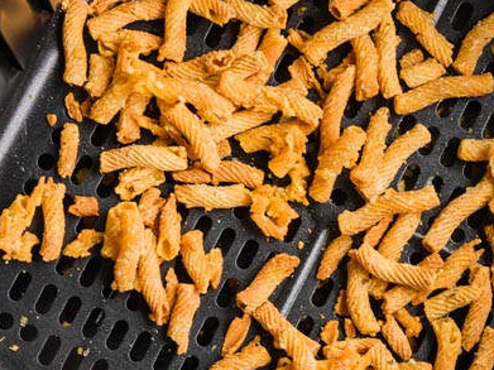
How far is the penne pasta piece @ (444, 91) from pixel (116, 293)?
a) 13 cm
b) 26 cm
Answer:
a
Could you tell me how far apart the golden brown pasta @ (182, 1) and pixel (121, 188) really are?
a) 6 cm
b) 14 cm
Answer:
a
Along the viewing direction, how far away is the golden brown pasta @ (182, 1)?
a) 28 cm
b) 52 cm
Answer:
b
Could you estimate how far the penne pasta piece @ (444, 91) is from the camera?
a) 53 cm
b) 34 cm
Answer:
a
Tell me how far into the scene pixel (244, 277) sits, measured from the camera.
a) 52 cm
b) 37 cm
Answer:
a
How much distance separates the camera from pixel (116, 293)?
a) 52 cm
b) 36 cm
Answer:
a
